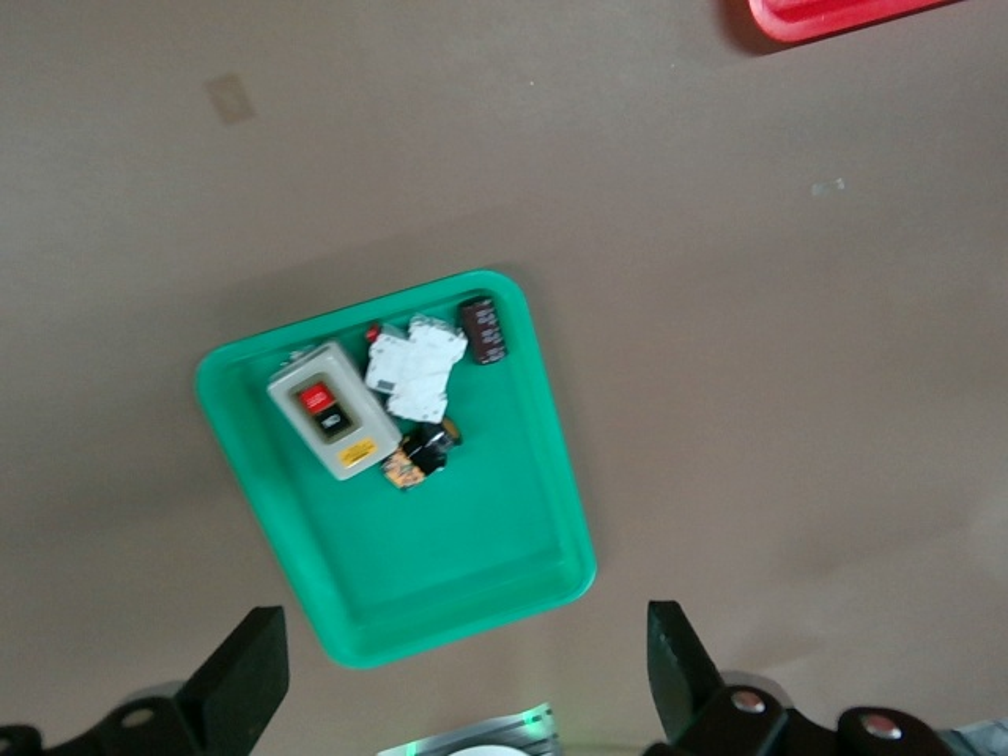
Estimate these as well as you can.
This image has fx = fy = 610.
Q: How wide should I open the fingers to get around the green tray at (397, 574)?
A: About 263 mm.
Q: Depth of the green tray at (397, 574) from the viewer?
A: I'd estimate 580 mm.
